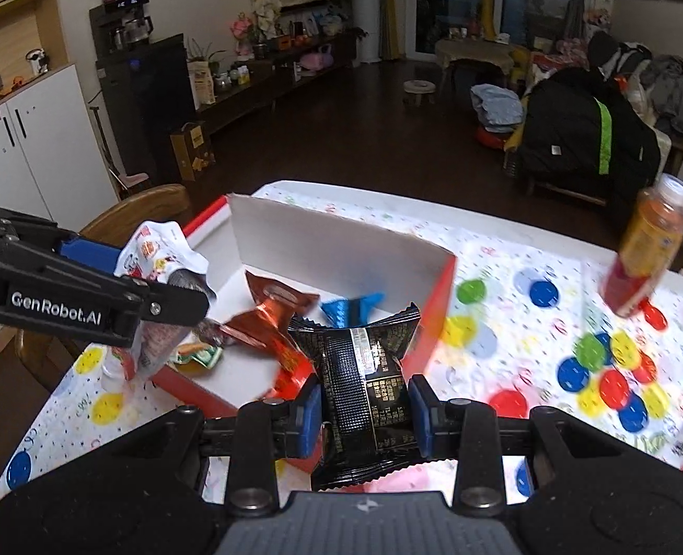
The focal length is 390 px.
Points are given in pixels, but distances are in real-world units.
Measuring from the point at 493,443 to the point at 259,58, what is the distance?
11.239 feet

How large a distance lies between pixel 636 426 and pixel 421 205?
445 mm

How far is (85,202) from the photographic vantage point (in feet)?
5.599

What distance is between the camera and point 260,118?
9.731 ft

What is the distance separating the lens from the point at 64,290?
10.2 centimetres

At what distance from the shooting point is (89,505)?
4.6 centimetres

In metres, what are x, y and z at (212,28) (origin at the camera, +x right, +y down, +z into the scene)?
(-1.020, -1.923, 2.467)

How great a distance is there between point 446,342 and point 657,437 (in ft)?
0.883

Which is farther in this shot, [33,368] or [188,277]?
[33,368]

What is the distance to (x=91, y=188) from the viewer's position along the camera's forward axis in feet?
5.623

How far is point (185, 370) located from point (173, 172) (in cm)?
218.5

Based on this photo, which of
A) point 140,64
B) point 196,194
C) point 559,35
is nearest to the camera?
point 140,64

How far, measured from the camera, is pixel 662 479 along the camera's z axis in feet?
0.147

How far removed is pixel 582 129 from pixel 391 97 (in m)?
2.045

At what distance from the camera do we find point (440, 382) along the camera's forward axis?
37.5 cm

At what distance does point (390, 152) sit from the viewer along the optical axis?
236.3cm

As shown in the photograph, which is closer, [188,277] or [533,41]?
[188,277]

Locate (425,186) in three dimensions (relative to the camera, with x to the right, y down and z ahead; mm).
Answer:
(450, -493, 2046)

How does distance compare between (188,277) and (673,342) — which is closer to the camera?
(188,277)

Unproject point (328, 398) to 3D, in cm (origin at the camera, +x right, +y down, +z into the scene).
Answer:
(-0.4, 4.0, 12.7)

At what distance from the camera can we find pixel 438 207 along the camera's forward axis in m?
0.600

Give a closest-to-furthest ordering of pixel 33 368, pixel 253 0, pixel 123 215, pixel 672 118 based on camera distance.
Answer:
pixel 33 368, pixel 123 215, pixel 672 118, pixel 253 0

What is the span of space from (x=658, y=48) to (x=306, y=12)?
3242 mm
